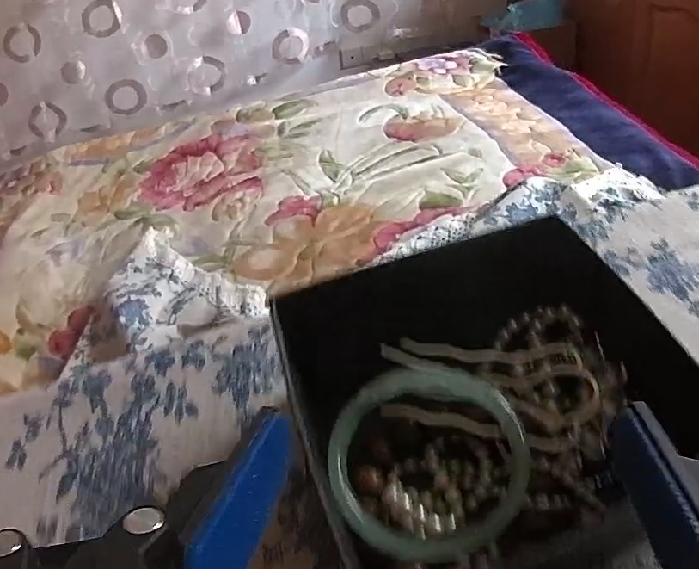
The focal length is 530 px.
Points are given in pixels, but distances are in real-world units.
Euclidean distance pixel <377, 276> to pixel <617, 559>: 0.142 m
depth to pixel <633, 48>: 1.398 m
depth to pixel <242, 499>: 0.094 m
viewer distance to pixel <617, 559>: 0.155 m
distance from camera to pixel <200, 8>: 1.680 m
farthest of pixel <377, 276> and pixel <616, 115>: Pixel <616, 115>
